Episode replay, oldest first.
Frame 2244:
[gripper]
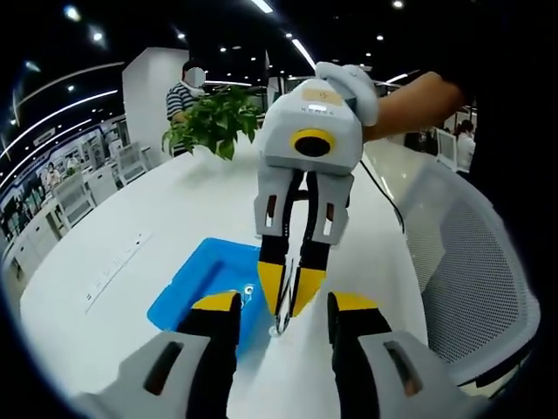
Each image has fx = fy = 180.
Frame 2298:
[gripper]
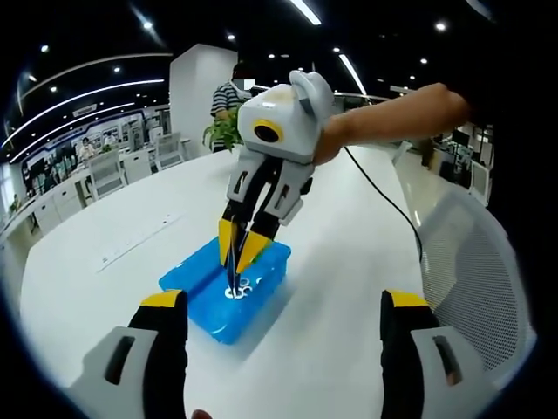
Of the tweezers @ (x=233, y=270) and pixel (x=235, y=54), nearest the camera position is the tweezers @ (x=233, y=270).
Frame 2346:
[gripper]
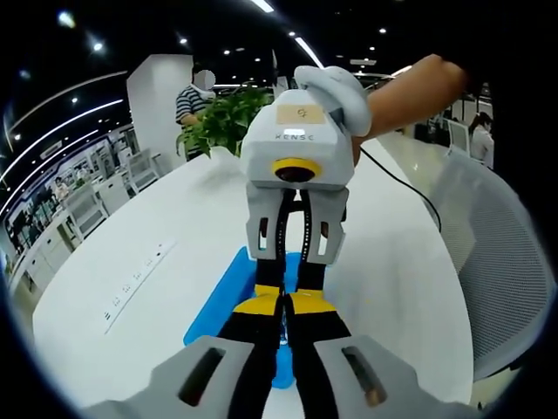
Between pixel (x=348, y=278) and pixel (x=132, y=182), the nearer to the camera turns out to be pixel (x=348, y=278).
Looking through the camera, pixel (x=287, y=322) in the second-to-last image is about 0.211 m away.
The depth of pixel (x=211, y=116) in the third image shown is 0.532 m.
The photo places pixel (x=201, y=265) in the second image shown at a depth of 0.261 m.
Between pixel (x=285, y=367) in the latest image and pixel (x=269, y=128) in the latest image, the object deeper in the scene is pixel (x=285, y=367) in the latest image.
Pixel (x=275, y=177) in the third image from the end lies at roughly 0.154 m from the camera.
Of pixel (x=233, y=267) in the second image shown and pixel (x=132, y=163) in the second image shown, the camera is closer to pixel (x=233, y=267) in the second image shown.
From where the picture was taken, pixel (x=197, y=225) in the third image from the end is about 0.400 m away.
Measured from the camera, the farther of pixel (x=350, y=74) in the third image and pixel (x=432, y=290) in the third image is pixel (x=432, y=290) in the third image.
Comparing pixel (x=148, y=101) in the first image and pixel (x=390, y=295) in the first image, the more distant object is pixel (x=148, y=101) in the first image.
